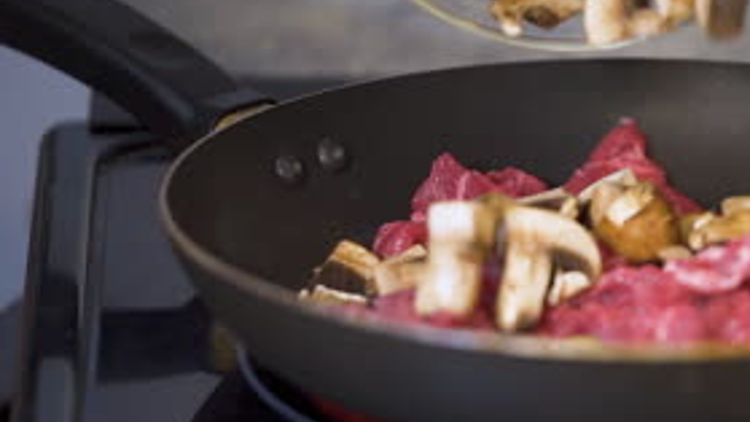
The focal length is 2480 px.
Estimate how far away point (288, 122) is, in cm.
81.3
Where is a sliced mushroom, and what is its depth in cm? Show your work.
Pixel: (538, 262)
Edges: (501, 329), (565, 219)
Size in the image = √((565 - 501)² + (329 - 219)²) = 127 px
Physical size ≈ 3.8 cm
Depth = focal length · physical size / size in the image = 2480 · 3.8 / 127 = 74.2 cm
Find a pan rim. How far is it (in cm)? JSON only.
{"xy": [659, 356], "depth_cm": 62.1}
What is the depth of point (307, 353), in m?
0.66
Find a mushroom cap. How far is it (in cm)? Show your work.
Pixel: (555, 237)
Edges: (506, 213), (600, 262)
Size in the image = √((600 - 506)² + (262 - 213)²) = 106 px
Physical size ≈ 3.2 cm
Depth = focal length · physical size / size in the image = 2480 · 3.2 / 106 = 74.9 cm
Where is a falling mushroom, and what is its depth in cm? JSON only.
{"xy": [619, 4], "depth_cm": 77.3}
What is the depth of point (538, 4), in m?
0.79
